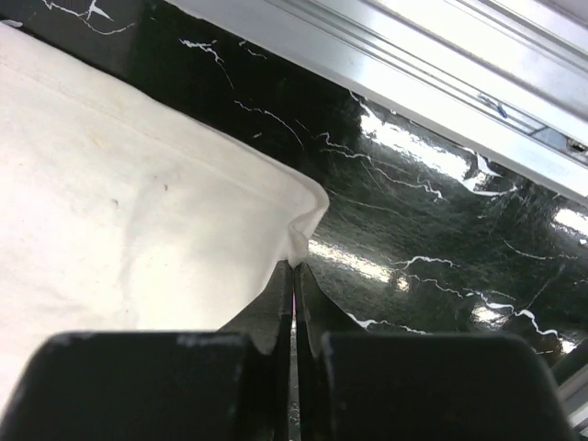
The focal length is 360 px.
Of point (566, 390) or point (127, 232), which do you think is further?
point (566, 390)

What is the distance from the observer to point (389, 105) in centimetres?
16.5

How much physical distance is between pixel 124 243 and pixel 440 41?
19.9 centimetres

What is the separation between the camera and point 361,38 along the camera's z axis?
0.553ft

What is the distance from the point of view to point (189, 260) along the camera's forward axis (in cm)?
20.8

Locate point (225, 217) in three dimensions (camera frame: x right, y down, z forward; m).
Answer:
(-0.039, -0.004, 0.195)

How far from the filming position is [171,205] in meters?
0.194

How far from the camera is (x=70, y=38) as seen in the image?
0.524 feet

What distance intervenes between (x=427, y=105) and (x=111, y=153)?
6.28 inches

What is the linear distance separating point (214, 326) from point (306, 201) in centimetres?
10.5

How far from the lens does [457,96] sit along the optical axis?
0.586 ft

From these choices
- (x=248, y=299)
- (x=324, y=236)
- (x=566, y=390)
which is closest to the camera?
(x=324, y=236)

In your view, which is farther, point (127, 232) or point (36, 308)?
point (36, 308)

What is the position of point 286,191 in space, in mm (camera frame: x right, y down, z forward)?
(-6, -17, 186)

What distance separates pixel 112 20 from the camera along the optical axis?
156 mm

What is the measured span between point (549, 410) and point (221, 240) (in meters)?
0.183

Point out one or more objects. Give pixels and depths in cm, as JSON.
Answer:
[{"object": "cream cloth", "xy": [119, 229], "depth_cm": 20.2}]

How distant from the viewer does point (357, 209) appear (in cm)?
18.9
